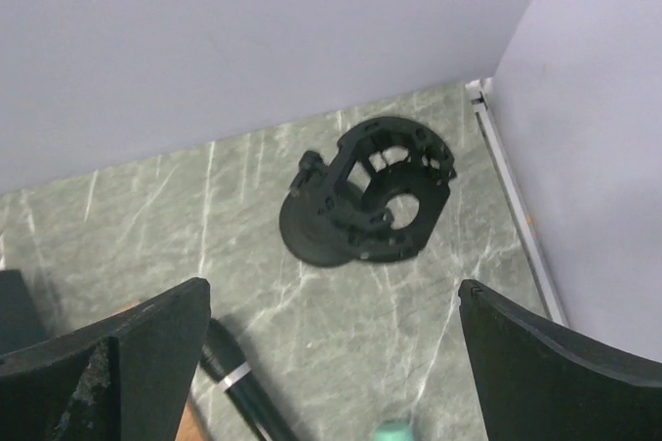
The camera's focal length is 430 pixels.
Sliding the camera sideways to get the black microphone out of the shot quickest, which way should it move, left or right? right
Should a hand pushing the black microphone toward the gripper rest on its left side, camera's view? yes
